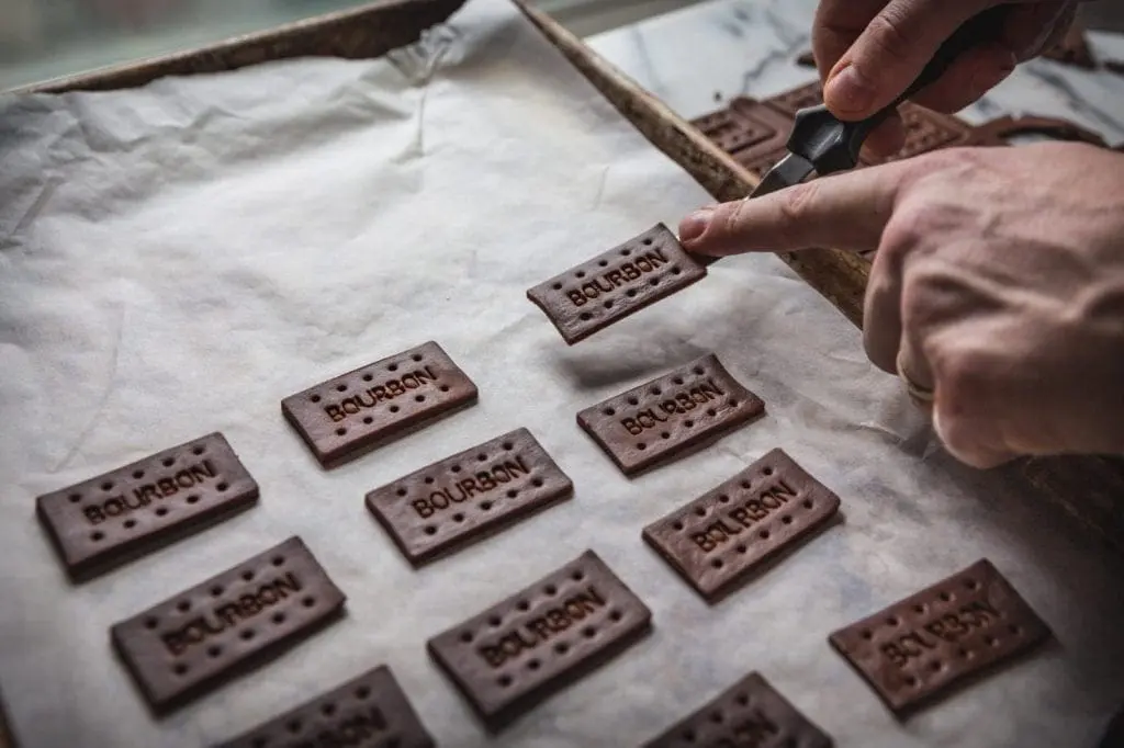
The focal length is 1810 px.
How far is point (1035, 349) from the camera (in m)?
0.455
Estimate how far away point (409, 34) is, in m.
0.690
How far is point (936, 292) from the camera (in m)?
0.480
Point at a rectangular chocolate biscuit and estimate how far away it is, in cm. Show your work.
Position in the image: (225, 622)
Edge pixels: (131, 671), (326, 575)
Apparent size = sqrt((326 - 131)**2 + (671 - 575)**2) = 217 px
Actual size ~ 5.8 cm
Distance = focal length * actual size / apparent size = 1810 * 5.8 / 217 = 48.4 cm
